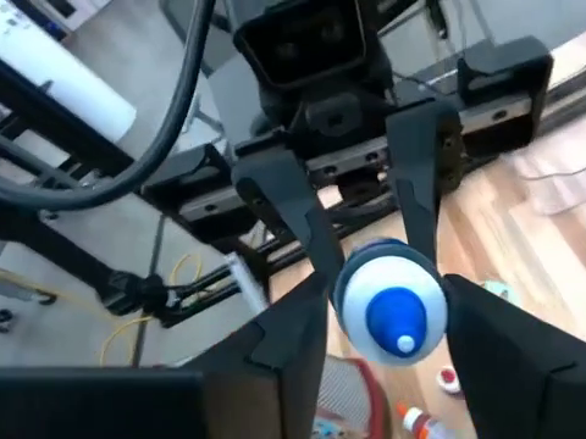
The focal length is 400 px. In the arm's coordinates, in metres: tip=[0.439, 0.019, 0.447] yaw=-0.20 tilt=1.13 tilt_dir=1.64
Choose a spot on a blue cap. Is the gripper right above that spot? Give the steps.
Blue cap: at (394, 309)
Spot straight below the gripper: (387, 288)
Error right in the image ≈ 0.004 m
Error up in the image ≈ -0.010 m
Image right, in the arm's axes = (cos(yaw), sin(yaw)) = (cos(-0.20), sin(-0.20)) = (0.980, -0.199)
Image up, in the arm's axes = (-sin(yaw), cos(yaw)) = (0.199, 0.980)
Move = error right · image right + error up · image up = 0.004 · (0.980, -0.199) + (-0.010) · (0.199, 0.980) = (0.002, -0.011) m
Goal = tip + move = (0.439, 0.019) + (0.002, -0.011) = (0.441, 0.008) m
Distance to move = √(0.002² + (-0.011)²) = 0.011 m
Lined up (within 0.02 m)? 0.011 < 0.02, so yes
